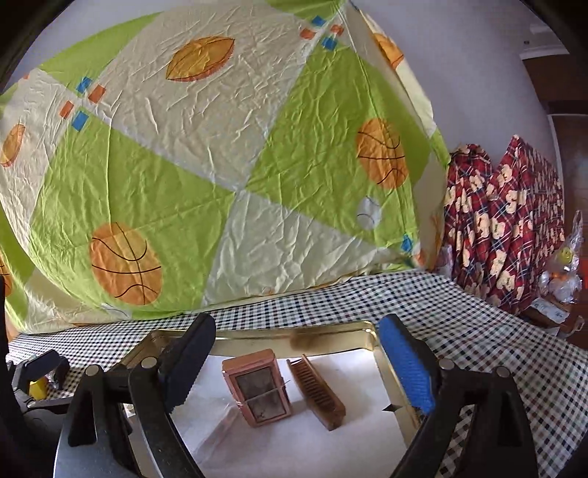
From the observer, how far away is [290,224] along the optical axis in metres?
0.402

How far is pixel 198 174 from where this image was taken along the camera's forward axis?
1.112 feet

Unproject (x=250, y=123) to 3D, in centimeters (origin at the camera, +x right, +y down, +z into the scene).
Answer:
(-8.1, -22.9, 34.8)

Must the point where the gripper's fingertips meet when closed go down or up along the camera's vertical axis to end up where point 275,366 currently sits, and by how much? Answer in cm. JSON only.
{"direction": "down", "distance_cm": 5.1}

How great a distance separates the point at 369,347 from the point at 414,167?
1.509ft

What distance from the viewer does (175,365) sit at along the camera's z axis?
6.9 centimetres

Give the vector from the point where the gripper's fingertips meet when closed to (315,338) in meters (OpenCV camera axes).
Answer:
(0.021, 0.061, 0.117)

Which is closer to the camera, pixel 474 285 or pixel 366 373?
pixel 366 373

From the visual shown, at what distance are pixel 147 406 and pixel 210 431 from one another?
0.133 metres

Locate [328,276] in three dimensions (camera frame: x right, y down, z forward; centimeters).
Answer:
(6.4, 4.6, 44.3)

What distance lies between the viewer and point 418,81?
0.380 m

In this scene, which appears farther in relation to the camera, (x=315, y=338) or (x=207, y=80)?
(x=207, y=80)

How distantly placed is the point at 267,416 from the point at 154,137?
433 millimetres

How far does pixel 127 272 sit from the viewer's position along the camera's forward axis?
32.3cm

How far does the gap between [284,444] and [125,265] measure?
1.228 feet

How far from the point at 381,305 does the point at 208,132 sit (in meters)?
0.415

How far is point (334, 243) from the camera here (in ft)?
1.423

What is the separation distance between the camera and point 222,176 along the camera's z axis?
352mm

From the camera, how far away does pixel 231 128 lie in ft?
1.117

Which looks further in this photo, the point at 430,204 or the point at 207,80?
the point at 430,204

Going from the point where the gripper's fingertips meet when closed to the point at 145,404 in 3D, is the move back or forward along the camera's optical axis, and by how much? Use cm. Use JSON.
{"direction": "back", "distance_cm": 8.2}

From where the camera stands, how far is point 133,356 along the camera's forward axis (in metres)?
0.204

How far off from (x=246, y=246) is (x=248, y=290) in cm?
8.4

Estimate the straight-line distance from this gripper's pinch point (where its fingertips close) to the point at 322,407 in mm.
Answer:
102

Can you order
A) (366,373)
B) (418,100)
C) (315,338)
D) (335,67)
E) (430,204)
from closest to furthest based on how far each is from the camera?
(366,373)
(315,338)
(335,67)
(418,100)
(430,204)

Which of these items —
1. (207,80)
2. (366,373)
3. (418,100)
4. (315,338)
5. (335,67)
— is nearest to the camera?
(366,373)

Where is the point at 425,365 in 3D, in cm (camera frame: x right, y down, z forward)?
(4.8, 4.2, 6.7)
